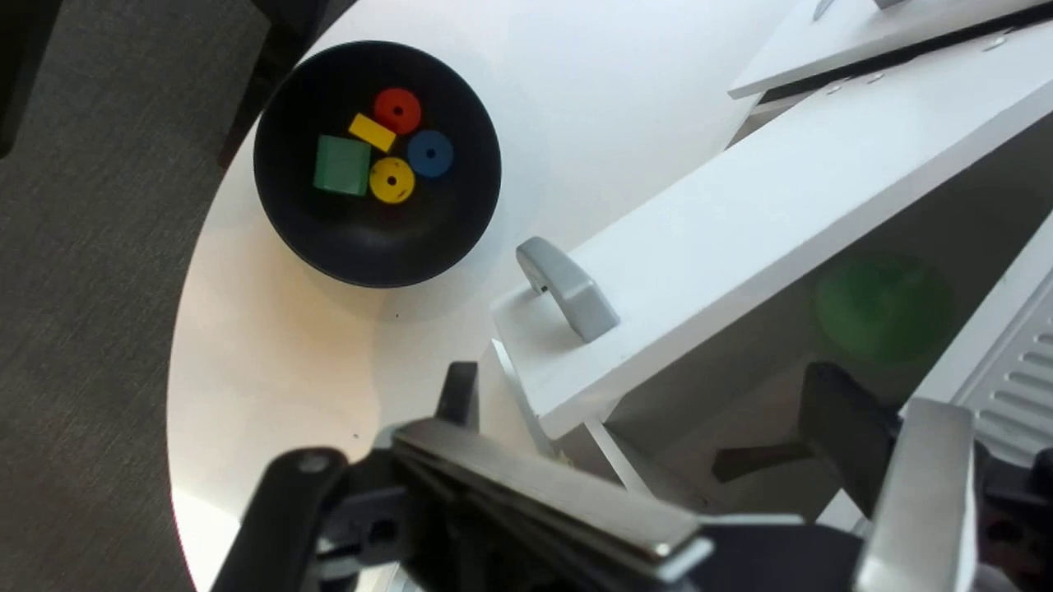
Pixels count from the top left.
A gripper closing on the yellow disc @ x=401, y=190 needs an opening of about 35 millimeters.
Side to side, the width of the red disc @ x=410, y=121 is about 36 millimeters.
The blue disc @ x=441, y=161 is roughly 36 millimeters across.
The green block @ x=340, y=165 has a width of 38 millimeters.
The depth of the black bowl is 476 millimeters.
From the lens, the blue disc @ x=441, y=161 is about 475 millimeters away.
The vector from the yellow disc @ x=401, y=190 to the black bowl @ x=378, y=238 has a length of 43 millimeters.
